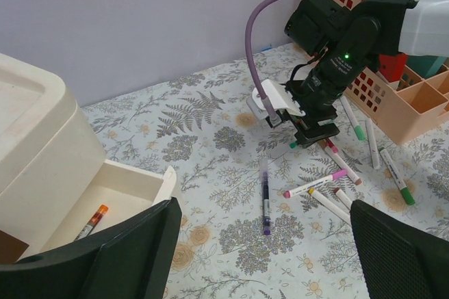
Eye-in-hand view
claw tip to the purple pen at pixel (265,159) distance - 15.3 in
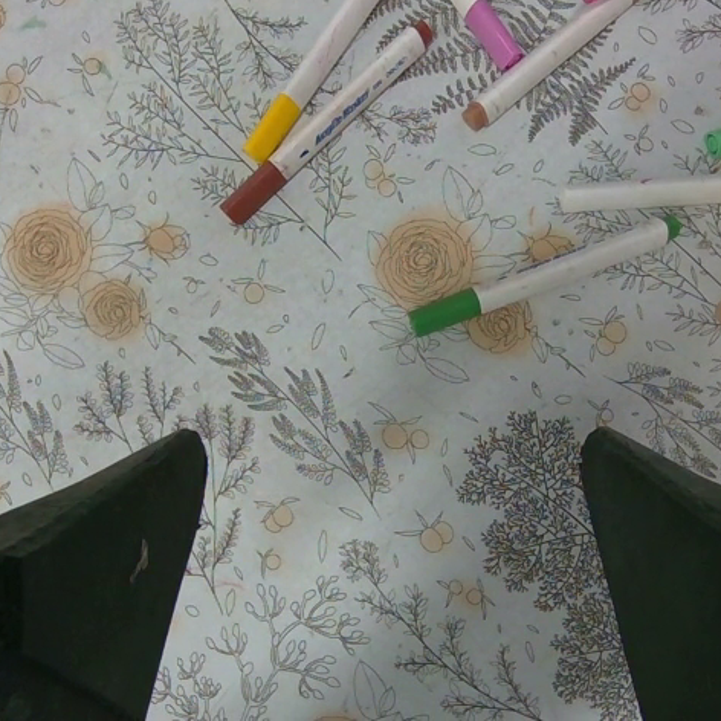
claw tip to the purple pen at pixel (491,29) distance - 8.7 in
